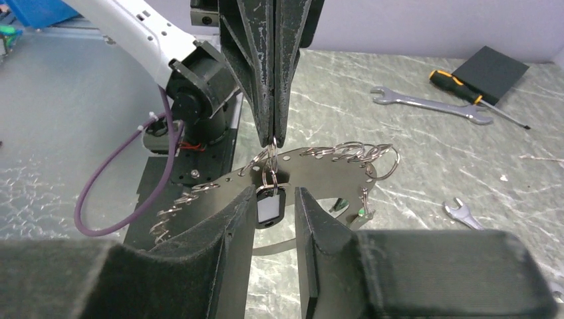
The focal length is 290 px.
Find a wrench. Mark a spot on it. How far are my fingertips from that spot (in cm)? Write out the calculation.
Where the fingertips would meet: pixel (276, 194), depth ~ 14.9 cm
Wrench: pixel (390, 96), depth ~ 55.4 cm
Forward = object depth - fingertip depth = 55.4 - 14.9 = 40.5 cm
Right of the fingertips ~ 20.5 cm
Down from the fingertips ~ -13.7 cm
Distance = sqrt(forward**2 + right**2 + down**2) = sqrt(40.5**2 + 20.5**2 + (-13.7)**2) = 47.4 cm
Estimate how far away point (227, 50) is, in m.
0.176
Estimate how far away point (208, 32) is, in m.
0.648
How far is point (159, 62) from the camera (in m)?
0.344
